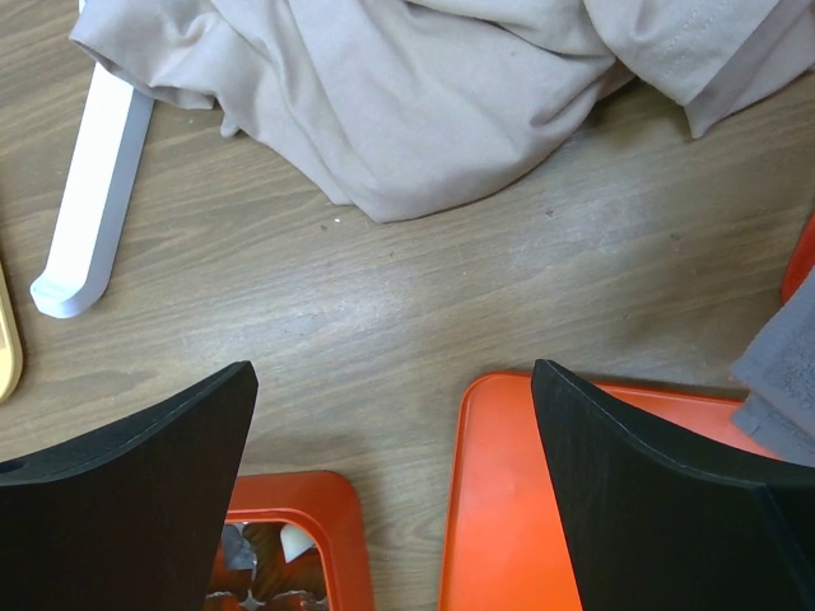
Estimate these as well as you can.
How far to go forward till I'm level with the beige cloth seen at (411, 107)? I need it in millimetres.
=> ~155 millimetres
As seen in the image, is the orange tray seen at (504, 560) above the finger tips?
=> no
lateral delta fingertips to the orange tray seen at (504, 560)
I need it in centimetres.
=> 6 centimetres right
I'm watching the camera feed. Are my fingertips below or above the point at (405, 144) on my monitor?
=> below
